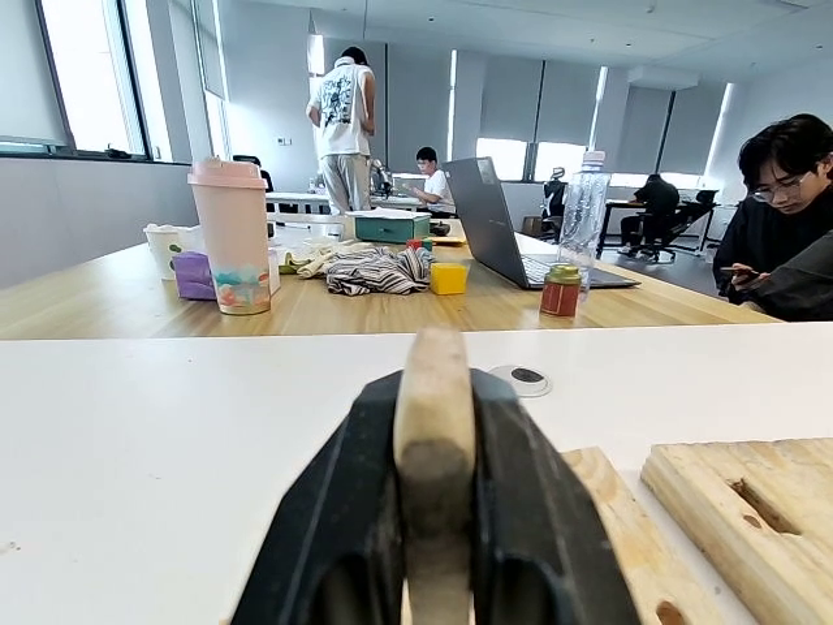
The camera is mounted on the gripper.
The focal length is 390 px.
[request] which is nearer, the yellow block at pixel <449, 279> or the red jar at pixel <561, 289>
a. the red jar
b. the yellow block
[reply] a.
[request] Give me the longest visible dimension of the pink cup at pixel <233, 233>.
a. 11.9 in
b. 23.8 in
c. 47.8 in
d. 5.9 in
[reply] d.
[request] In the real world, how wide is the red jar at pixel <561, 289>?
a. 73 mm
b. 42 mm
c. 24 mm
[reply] b.
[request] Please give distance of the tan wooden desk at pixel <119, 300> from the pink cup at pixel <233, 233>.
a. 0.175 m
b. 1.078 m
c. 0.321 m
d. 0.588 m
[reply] a.
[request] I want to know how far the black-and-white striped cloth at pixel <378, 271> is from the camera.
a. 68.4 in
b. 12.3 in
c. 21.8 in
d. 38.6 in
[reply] c.
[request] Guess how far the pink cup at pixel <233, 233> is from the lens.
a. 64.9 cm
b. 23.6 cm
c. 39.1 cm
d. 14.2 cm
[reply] c.
